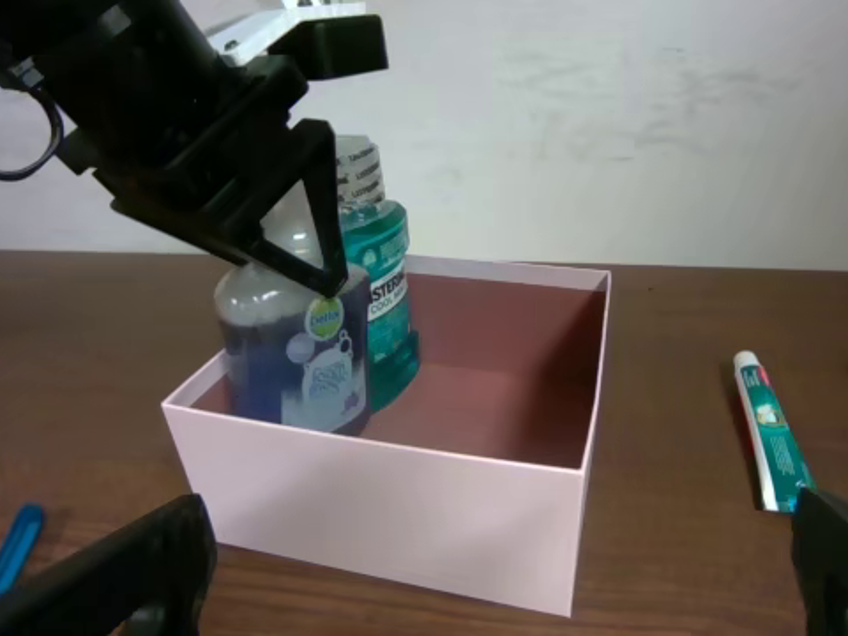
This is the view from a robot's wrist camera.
[request] What is the depth gap between the gripper fingertips and the mouthwash bottle at (x=373, y=218), along the approach direction only? I need it in cm. Round it. Format: JSON
[reply] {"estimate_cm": 27}
[request] With 6 cm more along my pointing direction, would I still be short of the box at (x=431, y=504)? Format: JSON
[reply] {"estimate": true}
[request] What lateral offset do the fingertips have to make up to be aligned with the mouthwash bottle at (x=373, y=218)? I need it in cm. Round it. Format: JSON Use signs: + is right.
[reply] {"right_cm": -7}
[request] Does the box at (x=431, y=504) appear on the left or right relative to the tool tip? Format: JSON
[reply] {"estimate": "left"}
